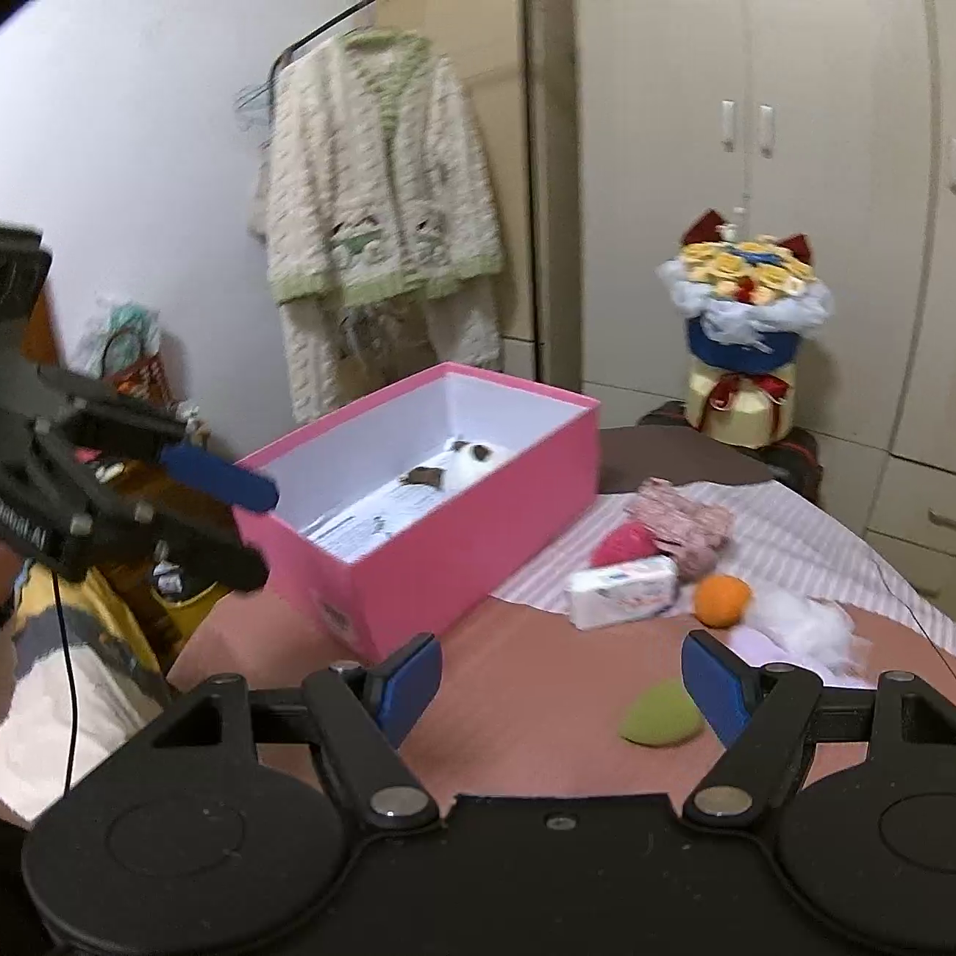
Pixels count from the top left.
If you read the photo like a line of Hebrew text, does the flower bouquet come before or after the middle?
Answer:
before
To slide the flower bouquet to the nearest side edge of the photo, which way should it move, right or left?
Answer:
right
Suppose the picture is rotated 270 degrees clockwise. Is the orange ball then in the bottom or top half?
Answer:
top
